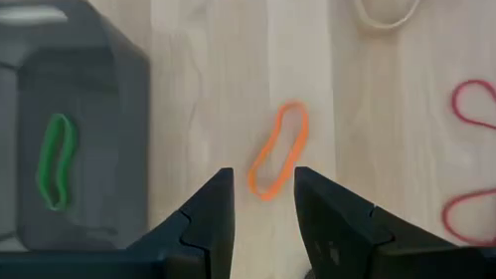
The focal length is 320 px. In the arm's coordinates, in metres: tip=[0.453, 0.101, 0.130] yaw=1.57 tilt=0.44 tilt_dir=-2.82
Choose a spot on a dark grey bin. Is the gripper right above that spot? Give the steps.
Dark grey bin: at (100, 88)
Spot straight below the gripper: (273, 158)
Error right in the image ≈ -0.139 m
Error up in the image ≈ 0.057 m
Image right, in the arm's axes = (cos(yaw), sin(yaw)) = (cos(1.57), sin(1.57)) = (0.001, 1.000)
Image up, in the arm's axes = (-sin(yaw), cos(yaw)) = (-1.000, 0.001)
Move = error right · image right + error up · image up = -0.139 · (0.001, 1.000) + 0.057 · (-1.000, 0.001) = (-0.057, -0.139) m
Goal = tip + move = (0.453, 0.101) + (-0.057, -0.139) = (0.396, -0.038) m
Distance to move = √((-0.057)² + (-0.139)²) = 0.150 m
Lined up (within 0.02 m)? 0.150 ≥ 0.02, so no
